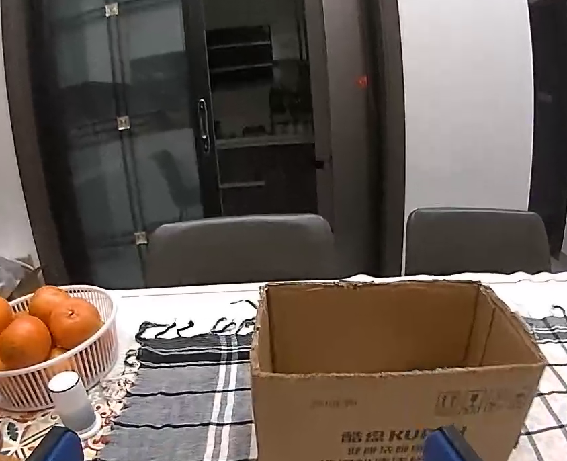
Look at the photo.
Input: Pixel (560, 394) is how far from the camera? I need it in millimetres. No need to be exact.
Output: 415 millimeters
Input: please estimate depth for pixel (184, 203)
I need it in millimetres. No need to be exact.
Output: 1695 millimeters
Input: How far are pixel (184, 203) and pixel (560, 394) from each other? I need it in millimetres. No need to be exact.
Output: 1528 millimeters
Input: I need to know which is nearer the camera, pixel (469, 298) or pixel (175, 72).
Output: pixel (469, 298)
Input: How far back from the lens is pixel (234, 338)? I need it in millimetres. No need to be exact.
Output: 590 millimeters
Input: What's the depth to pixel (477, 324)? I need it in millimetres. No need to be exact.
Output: 397 millimeters
